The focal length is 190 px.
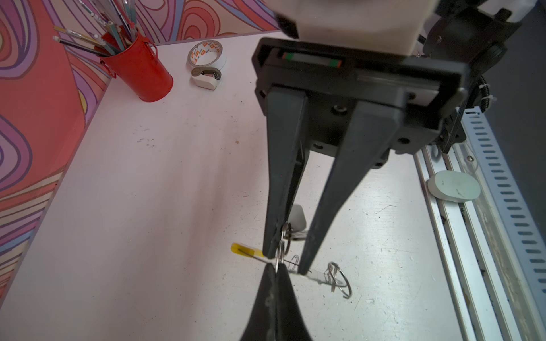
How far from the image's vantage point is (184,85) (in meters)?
0.472

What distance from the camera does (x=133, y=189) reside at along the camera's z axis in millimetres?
377

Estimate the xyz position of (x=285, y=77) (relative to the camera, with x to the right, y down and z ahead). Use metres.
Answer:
(0.005, -0.041, 0.093)

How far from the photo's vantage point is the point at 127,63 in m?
0.381

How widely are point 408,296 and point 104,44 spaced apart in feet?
1.968

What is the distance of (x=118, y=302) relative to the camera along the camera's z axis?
0.301 meters

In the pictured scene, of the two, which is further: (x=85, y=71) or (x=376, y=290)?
(x=85, y=71)

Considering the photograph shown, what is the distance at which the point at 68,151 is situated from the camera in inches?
17.76

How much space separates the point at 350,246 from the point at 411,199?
0.123 m

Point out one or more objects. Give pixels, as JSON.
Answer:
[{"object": "key", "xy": [288, 236]}]

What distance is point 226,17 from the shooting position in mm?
556

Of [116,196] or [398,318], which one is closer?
[398,318]

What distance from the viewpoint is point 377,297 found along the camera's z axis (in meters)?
0.262

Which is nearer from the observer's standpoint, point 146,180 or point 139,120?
point 146,180

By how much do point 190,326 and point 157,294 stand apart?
0.232 feet

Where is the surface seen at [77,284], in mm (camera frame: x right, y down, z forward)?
(-332, 184, 321)

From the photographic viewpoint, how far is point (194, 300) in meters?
0.288

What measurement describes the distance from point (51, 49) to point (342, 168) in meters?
0.678
